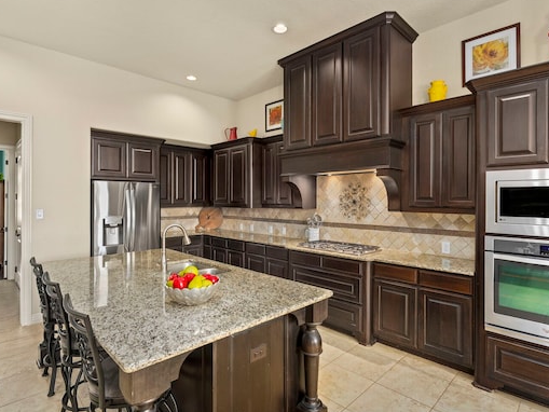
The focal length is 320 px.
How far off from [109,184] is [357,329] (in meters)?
3.46

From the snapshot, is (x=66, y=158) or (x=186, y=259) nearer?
(x=186, y=259)

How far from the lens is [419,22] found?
9.79 feet

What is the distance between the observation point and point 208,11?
113 inches

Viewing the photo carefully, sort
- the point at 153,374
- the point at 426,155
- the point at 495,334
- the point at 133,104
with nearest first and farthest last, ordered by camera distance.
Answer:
the point at 153,374, the point at 495,334, the point at 426,155, the point at 133,104

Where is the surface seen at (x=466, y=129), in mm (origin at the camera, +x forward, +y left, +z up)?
(2638, -1630, 646)

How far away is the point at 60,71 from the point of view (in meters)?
3.78

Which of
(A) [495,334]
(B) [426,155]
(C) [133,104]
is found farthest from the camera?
(C) [133,104]

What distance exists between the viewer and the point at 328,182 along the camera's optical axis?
13.5 ft

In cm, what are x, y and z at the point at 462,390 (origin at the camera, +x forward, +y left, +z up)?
(236, -139, -137)

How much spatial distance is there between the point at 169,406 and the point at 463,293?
2.24m

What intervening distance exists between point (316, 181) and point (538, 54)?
2.53 m

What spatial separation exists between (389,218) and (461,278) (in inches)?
42.2

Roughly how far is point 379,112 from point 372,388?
2327 millimetres

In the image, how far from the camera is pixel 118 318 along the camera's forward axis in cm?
157

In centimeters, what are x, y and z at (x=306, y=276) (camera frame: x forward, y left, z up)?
(359, -37, -80)

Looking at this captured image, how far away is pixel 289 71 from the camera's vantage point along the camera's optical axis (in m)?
3.68

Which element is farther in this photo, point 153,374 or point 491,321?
point 491,321

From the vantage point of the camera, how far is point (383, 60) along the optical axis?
2891 mm

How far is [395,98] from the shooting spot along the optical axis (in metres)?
2.96

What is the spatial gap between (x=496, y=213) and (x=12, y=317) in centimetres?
516

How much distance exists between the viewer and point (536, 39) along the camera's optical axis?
2.53 meters
